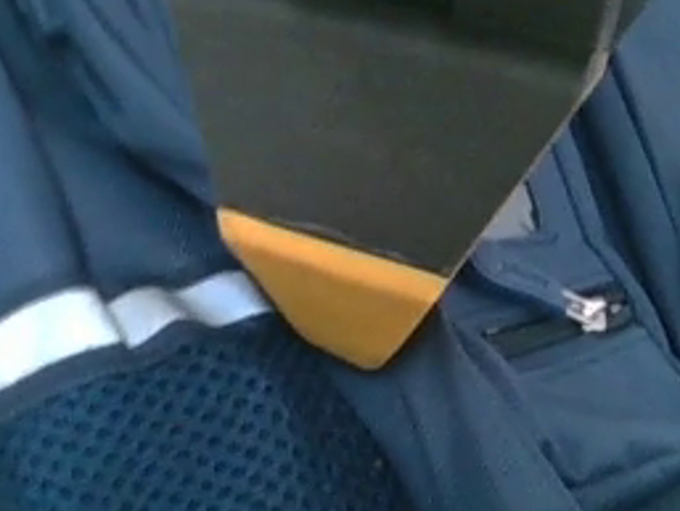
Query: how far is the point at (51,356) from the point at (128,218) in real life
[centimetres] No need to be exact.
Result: about 3 centimetres
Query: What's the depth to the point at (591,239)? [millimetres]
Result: about 272 millimetres
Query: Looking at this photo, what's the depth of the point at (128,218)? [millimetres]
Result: about 191 millimetres
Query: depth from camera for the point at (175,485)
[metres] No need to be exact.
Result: about 0.16 metres
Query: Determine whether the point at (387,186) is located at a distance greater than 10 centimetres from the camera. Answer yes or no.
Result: yes
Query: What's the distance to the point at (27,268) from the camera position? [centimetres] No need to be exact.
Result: about 17 centimetres
